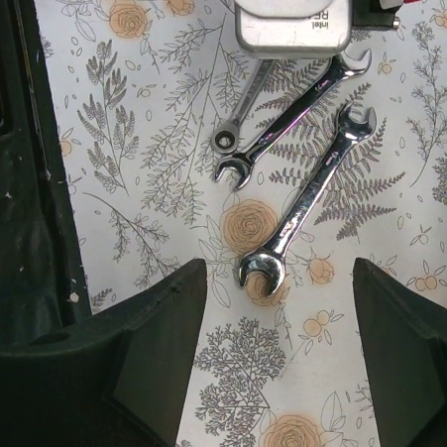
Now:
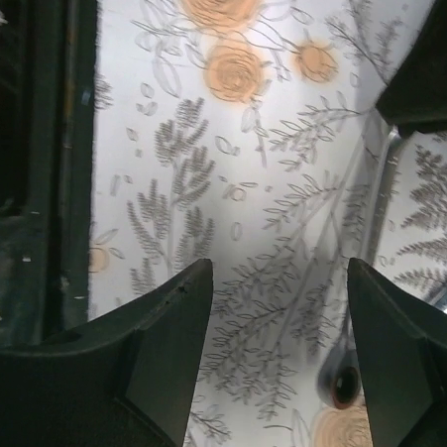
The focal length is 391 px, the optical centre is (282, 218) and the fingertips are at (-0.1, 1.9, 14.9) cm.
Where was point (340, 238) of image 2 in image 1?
[216, 107]
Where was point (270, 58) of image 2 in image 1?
[149, 6]
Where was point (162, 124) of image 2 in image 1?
[89, 59]
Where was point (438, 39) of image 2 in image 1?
out of view
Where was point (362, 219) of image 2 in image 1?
[228, 93]
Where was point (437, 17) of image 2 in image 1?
out of view
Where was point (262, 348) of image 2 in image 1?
[179, 181]
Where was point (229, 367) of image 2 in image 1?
[160, 196]
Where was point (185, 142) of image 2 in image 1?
[106, 67]
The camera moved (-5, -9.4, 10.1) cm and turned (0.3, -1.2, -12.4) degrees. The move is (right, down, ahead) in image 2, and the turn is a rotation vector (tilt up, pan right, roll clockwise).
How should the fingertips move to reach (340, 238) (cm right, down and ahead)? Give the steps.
In image 1: (216, 107)
Lens distortion: small
Without the rotation = (216, 107) rotated by (-0.3, 1.2, 12.4) degrees = (249, 99)
Disparity in y = 99 - 238 = -139 px
Pixels from centre = 99 - 218 = -119 px
Depth = (focal length * move down - pixels from centre * move ahead) / disparity = (391 * (-9.4) - (-119) * 10.1) / (-139) = (-3675.4 - (-1201.9)) / (-139) = -2473.5 / (-139) = 17.8 cm
Right of the camera = (x - centre x) * depth / focal length = (340 - 282) * 17.8 / 391 = 2.6 cm
Down from the camera = (y - centre y) * depth / focal length = (238 - 218) * 17.8 / 391 = 0.9 cm
Offset = (right, down, depth) - fingertips = (2.6, 0.9, 17.8) - (-0.1, 1.9, 14.9) = (2.7, -1.0, 2.9) cm
Would closing now pinch that exact spot? no
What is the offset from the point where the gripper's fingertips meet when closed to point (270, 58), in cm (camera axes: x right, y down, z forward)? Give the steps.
In image 1: (149, 6)
Lens distortion: small
Without the rotation = (149, 6) rotated by (-0.3, 1.2, 12.4) degrees = (206, -13)
Disparity in y = -13 - 58 = -71 px
Pixels from centre = -13 - 218 = -231 px
Depth = (focal length * move down - pixels from centre * move ahead) / disparity = (391 * (-9.4) - (-231) * 10.1) / (-71) = (-3675.4 - (-2333.1)) / (-71) = -1342.3 / (-71) = 18.9 cm
Right of the camera = (x - centre x) * depth / focal length = (270 - 282) * 18.9 / 391 = -0.6 cm
Down from the camera = (y - centre y) * depth / focal length = (58 - 218) * 18.9 / 391 = -7.7 cm
Offset = (right, down, depth) - fingertips = (-0.6, -7.7, 18.9) - (-0.1, 1.9, 14.9) = (-0.5, -9.6, 4.0) cm
Would closing now pinch that exact spot? no
